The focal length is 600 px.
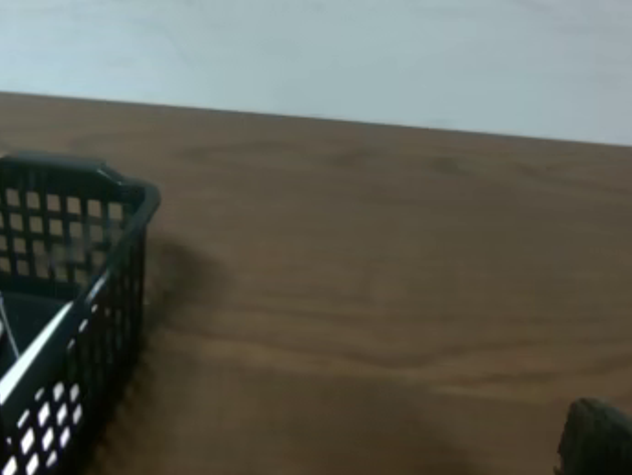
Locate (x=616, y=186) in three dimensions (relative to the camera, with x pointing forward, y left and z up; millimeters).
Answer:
(532, -260, 45)

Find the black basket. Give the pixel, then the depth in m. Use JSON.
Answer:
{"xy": [107, 320], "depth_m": 0.267}

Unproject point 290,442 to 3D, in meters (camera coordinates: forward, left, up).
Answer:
(0.286, 0.013, -0.098)

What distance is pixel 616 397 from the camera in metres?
0.328

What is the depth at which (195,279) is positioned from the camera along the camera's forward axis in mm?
382

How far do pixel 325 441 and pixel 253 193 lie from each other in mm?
238

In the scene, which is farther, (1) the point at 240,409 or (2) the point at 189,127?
(2) the point at 189,127

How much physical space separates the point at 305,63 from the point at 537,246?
0.277 metres

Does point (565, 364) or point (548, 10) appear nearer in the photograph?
point (565, 364)

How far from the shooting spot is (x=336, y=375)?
32.4cm

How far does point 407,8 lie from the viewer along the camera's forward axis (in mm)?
540

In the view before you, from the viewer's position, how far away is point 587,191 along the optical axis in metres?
0.522

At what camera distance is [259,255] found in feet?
1.339

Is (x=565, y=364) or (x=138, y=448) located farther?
(x=565, y=364)

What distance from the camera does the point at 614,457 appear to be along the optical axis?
0.083 m

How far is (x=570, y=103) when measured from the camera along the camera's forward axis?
587 mm

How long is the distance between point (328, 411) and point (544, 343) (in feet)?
0.464

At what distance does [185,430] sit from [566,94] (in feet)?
1.581
